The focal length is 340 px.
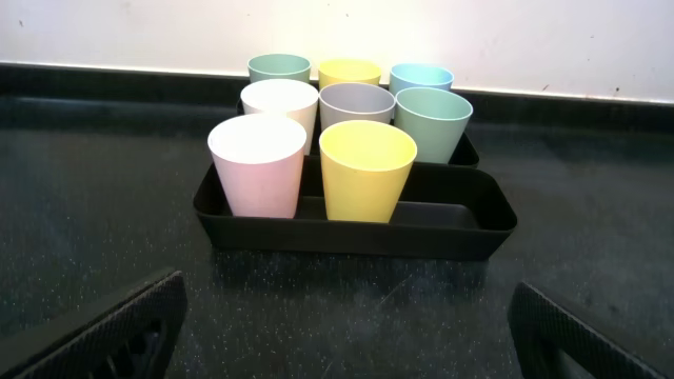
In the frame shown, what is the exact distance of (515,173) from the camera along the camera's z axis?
0.406 meters

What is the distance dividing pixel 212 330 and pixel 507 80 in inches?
18.46

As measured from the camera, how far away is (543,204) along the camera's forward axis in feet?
1.186

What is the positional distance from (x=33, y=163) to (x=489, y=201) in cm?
47.7

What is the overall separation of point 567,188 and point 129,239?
1.498 feet

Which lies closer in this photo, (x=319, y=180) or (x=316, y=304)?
(x=316, y=304)

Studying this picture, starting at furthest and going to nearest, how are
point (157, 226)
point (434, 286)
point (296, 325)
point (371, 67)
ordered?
point (371, 67), point (157, 226), point (434, 286), point (296, 325)

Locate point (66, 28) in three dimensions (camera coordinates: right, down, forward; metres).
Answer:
(-0.344, -0.212, 0.443)

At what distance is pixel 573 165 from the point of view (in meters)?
0.426

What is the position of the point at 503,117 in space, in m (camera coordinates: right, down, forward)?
(0.248, -0.104, 0.482)

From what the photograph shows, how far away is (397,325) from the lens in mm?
243

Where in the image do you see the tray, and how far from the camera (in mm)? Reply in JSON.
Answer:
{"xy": [358, 234], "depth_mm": 268}

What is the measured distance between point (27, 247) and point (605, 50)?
669 mm

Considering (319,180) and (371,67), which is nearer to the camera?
(319,180)

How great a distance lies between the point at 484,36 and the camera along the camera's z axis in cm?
43.4

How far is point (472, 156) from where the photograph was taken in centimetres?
35.7

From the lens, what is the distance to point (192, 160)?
39.1 centimetres

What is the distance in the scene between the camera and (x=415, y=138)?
329mm
